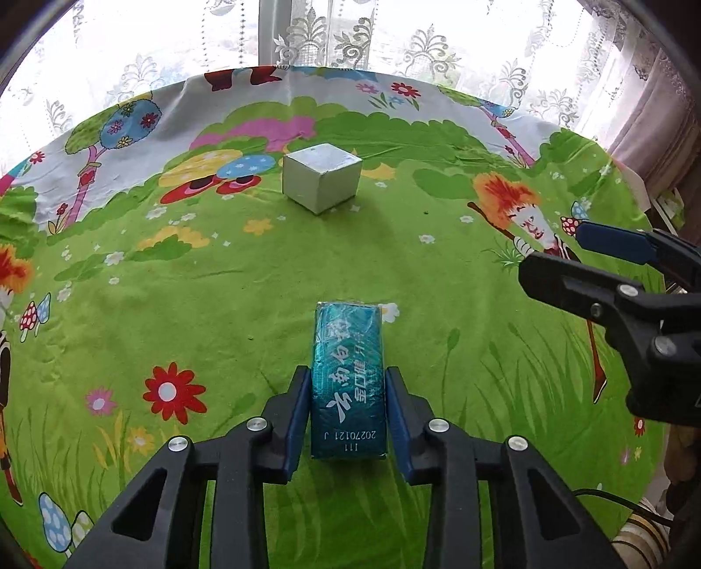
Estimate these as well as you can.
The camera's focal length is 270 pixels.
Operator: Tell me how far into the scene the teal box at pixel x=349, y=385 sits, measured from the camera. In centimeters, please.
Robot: 11 cm
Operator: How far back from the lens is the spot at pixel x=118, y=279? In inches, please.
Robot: 6 in
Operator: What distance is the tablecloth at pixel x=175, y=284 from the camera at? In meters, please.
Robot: 0.15 m
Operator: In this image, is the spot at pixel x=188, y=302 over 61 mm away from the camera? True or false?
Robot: true
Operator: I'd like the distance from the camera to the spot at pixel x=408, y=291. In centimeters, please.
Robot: 16 cm
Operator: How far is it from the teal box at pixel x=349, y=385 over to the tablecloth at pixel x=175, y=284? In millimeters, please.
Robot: 127 mm
